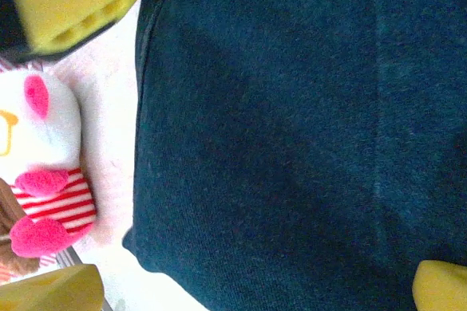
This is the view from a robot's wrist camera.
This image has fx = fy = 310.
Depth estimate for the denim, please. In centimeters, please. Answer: around 11.6 cm
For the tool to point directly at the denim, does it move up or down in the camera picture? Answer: up
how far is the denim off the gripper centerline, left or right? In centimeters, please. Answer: right 2.5 cm
